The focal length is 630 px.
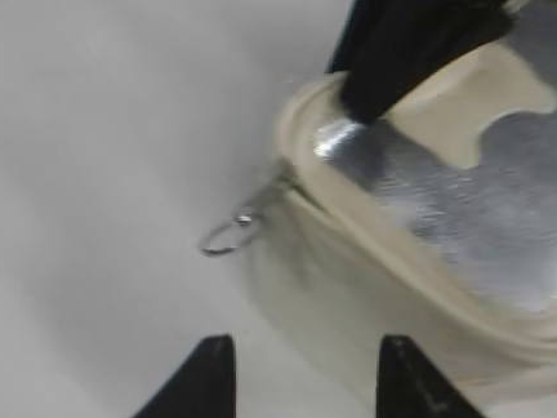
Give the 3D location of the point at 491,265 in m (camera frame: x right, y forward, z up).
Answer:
(0.083, 0.246, -0.022)

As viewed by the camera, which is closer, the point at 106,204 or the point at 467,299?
the point at 467,299

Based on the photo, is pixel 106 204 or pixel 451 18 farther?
pixel 106 204

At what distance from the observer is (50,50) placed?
0.447 metres

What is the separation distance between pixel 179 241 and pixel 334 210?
0.163 meters

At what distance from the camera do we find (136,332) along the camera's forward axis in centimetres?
35.1

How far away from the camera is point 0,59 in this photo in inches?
17.23

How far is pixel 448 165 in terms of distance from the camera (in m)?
0.268

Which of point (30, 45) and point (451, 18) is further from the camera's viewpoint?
point (30, 45)

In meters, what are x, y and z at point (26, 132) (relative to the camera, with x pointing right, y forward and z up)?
(-0.161, 0.411, 0.049)

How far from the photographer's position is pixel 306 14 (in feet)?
1.637

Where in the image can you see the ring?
[226,234]

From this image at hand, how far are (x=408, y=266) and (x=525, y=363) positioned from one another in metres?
0.056

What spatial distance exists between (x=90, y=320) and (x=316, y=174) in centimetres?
17.0

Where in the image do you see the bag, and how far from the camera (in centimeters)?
[499, 190], 26.3 centimeters

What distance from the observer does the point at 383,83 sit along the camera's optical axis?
26.9 cm

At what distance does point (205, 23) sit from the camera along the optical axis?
47.9cm

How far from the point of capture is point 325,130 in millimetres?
267

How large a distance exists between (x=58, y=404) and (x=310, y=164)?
0.183 m
